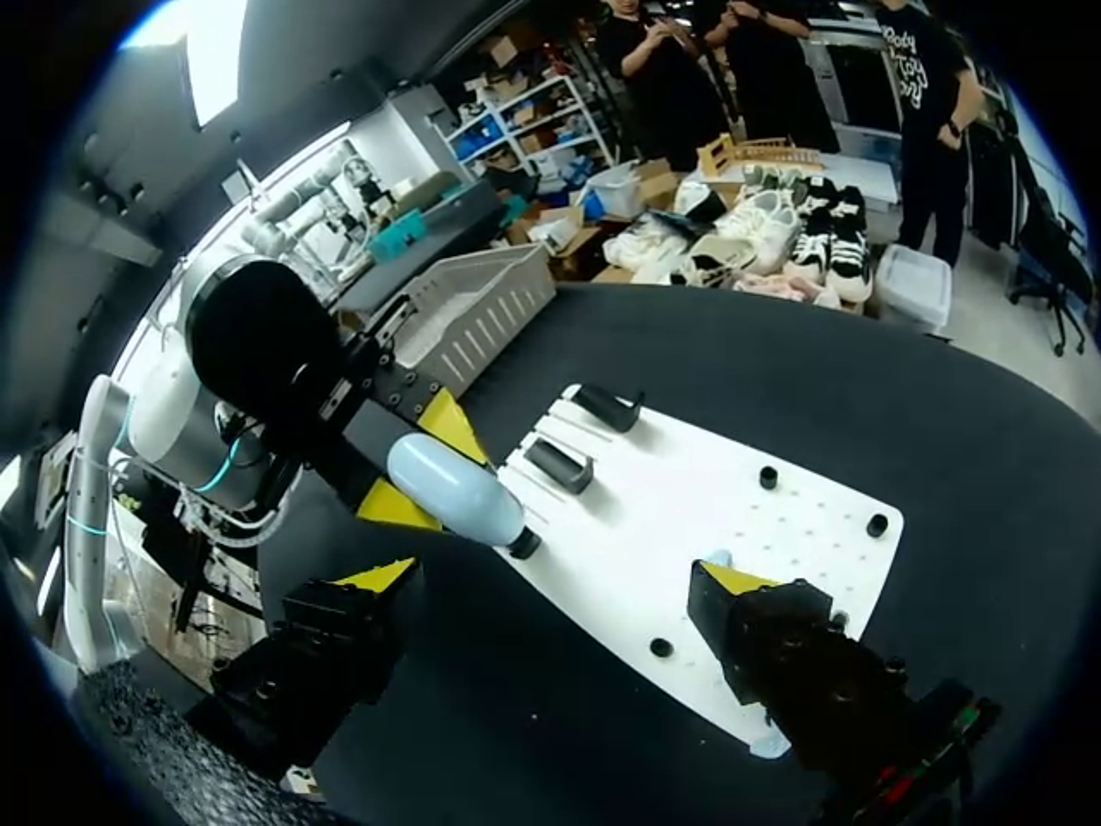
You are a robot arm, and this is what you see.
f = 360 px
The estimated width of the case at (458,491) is 2.3 centimetres.
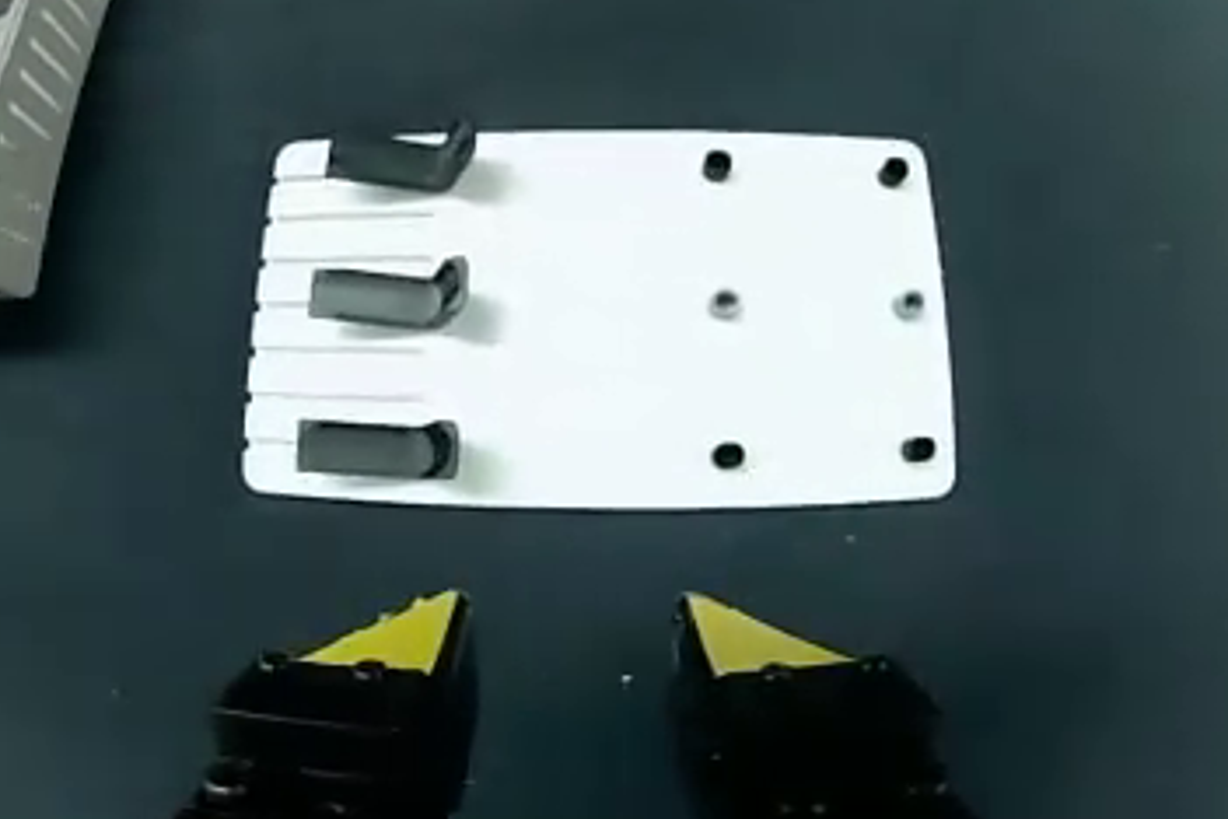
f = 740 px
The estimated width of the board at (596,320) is 16.0 centimetres.
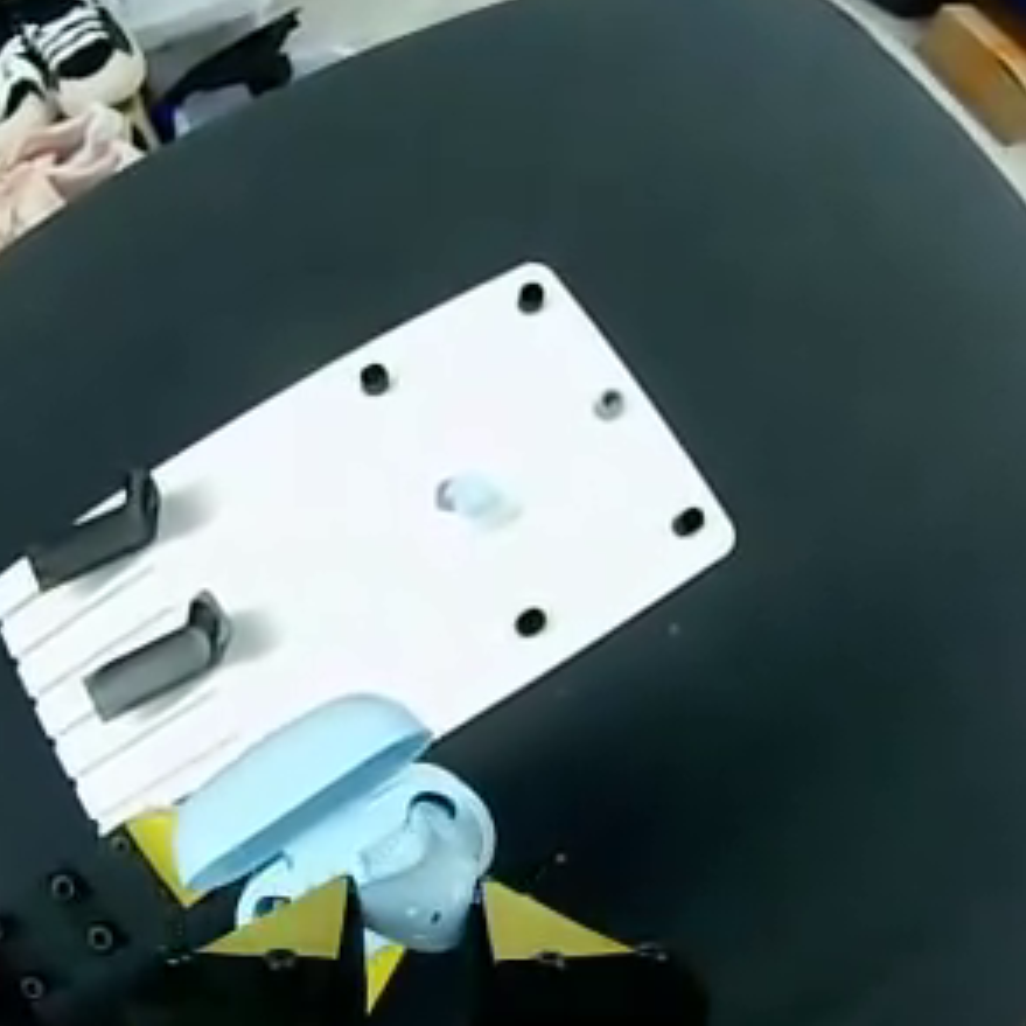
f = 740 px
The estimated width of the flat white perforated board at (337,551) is 16.0 centimetres.
